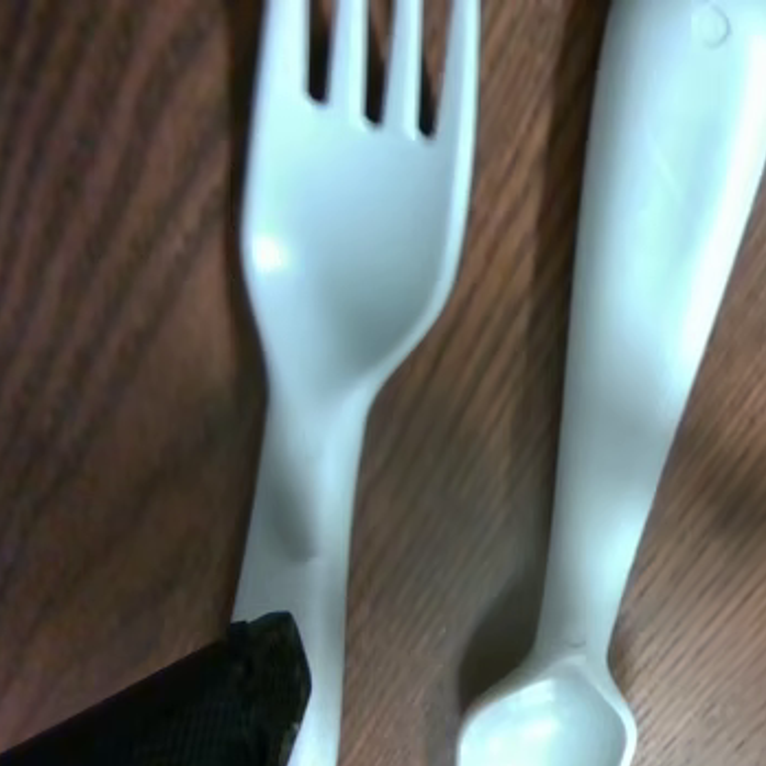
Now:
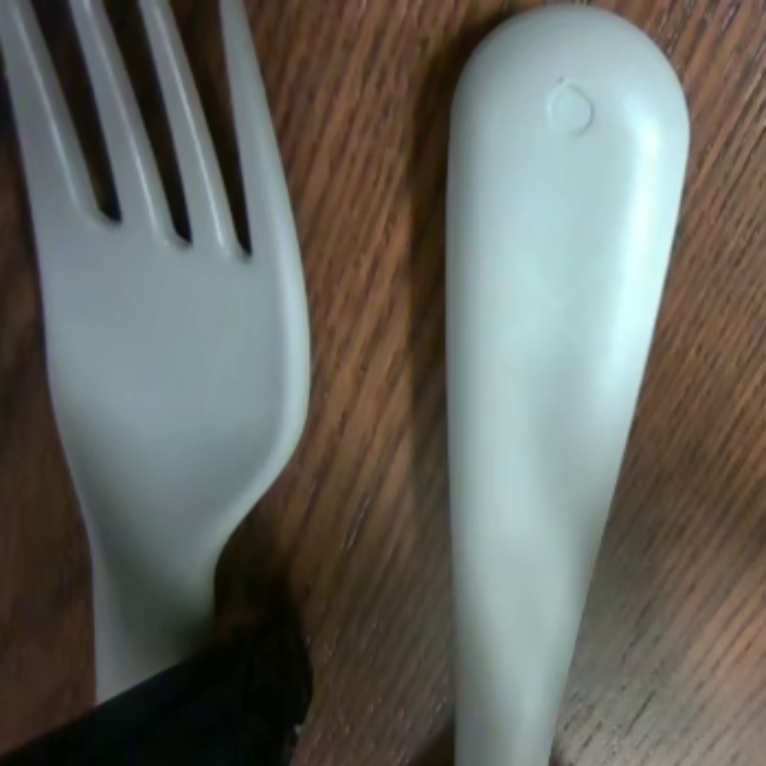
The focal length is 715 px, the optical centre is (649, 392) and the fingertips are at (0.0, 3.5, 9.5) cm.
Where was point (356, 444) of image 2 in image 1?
[480, 313]
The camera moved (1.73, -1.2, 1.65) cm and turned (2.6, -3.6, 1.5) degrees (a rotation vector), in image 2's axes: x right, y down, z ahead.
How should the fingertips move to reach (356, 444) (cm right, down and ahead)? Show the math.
Same point in image 1: (480, 313)
Lens distortion: small
Without the rotation = (480, 313) rotated by (-2.6, 3.6, -1.5) degrees = (526, 350)
Disparity in x = 526 - 356 = 170 px
Pixels from centre = 526 - 649 = -123 px
Depth = (focal length * move right - pixels from centre * move ahead) / disparity = (715 * 1.73 - (-123) * 1.65) / 170 = (1236.95 - (-202.95)) / 170 = 1439.9 / 170 = 8.5 cm
Right of the camera = (x - centre x) * depth / focal length = (356 - 649) * 8.5 / 715 = -3.5 cm
Down from the camera = (y - centre y) * depth / focal length = (444 - 392) * 8.5 / 715 = 0.6 cm
Offset = (right, down, depth) - fingertips = (-3.5, 0.6, 8.5) - (0.0, 3.5, 9.5) = (-3.5, -2.9, -1.0) cm
Between the fingers? no
